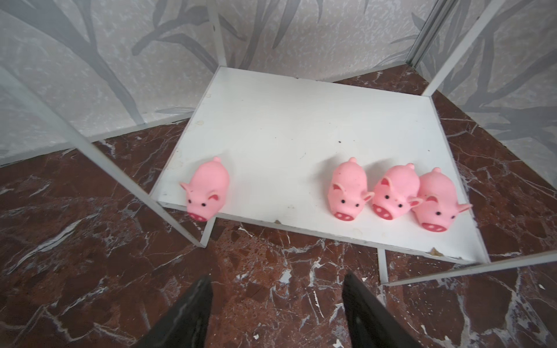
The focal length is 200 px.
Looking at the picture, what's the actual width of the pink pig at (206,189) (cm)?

4.1

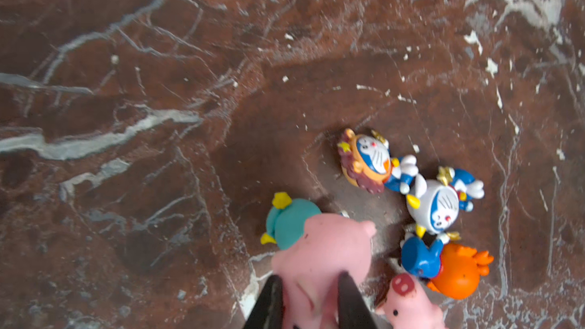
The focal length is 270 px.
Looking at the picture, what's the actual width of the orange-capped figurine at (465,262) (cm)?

2.4

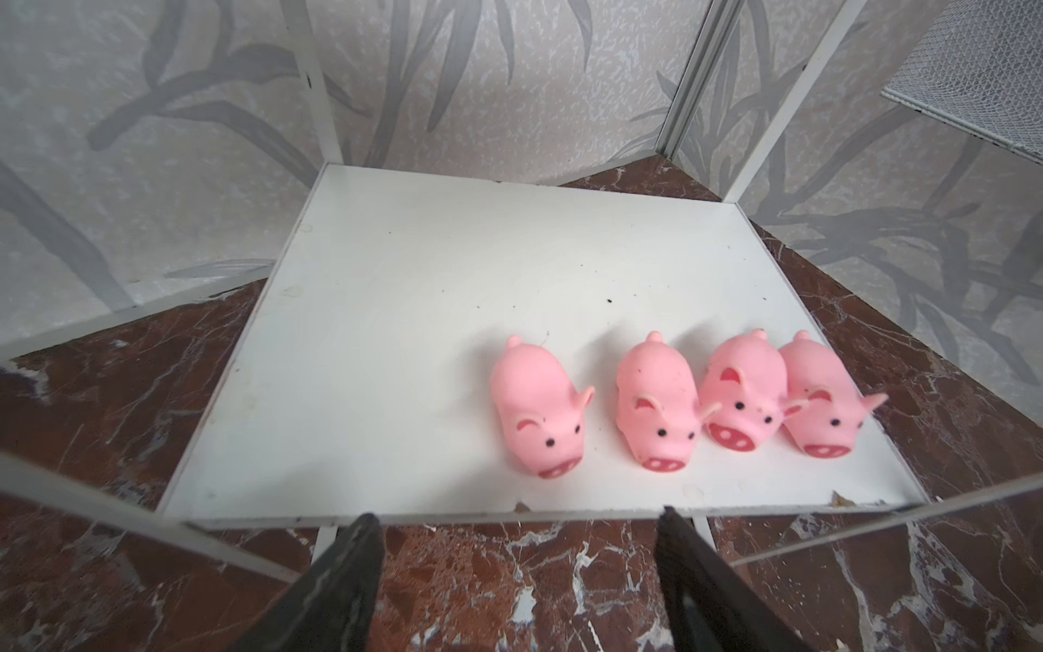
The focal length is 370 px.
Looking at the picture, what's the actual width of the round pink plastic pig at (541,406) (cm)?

4.0

